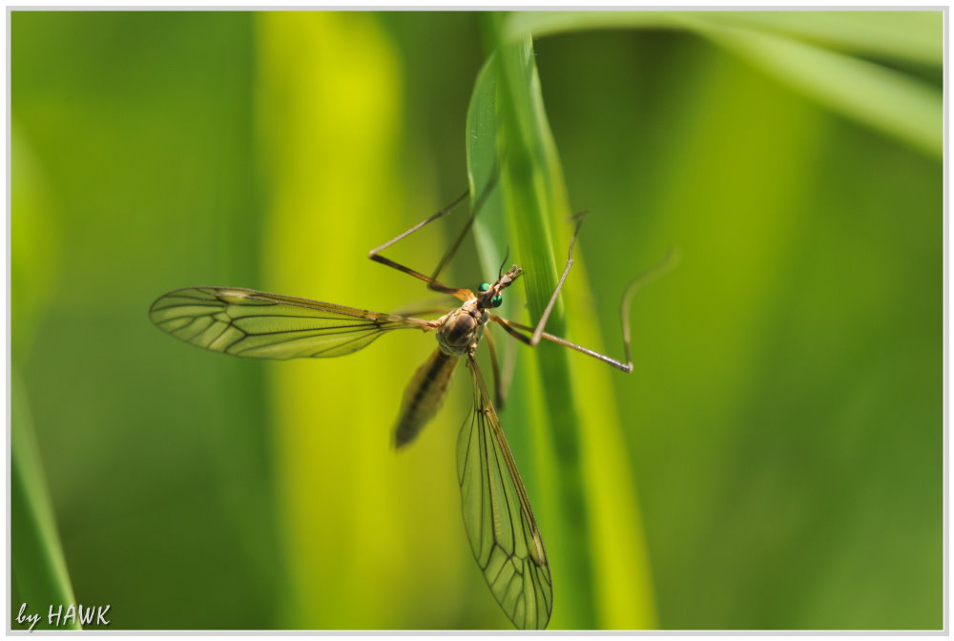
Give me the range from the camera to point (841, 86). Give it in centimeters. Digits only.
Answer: 6.5
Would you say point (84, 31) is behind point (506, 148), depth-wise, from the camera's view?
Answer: Yes
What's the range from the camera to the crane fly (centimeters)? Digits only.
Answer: 6.9
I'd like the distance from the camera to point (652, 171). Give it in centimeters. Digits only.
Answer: 7.9
